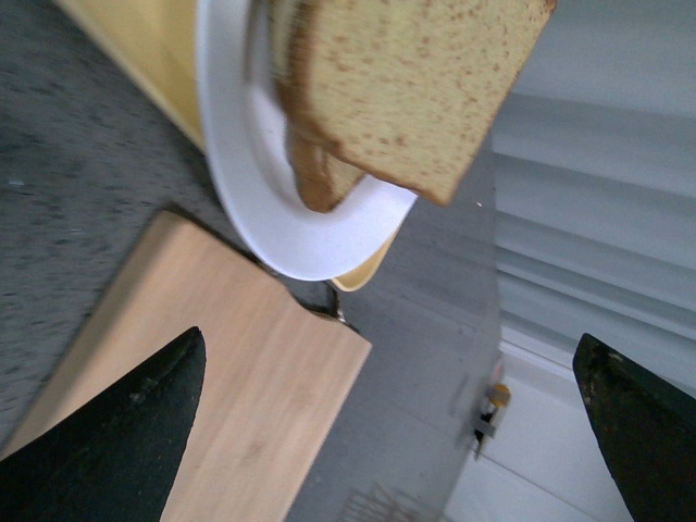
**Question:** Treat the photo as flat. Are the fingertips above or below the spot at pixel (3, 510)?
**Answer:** The fingertips appear above the spot at pixel (3, 510) in the photo.

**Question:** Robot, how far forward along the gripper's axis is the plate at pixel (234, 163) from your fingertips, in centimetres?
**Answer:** To be level with the plate at pixel (234, 163), the gripper must still advance 6.5 cm.

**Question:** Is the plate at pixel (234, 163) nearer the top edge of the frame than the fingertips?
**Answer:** Yes.

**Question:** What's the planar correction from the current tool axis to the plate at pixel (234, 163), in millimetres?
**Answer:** The sideways and vertical offset from the gripper's axis to the plate at pixel (234, 163) is 48 mm to the left and 24 mm up.

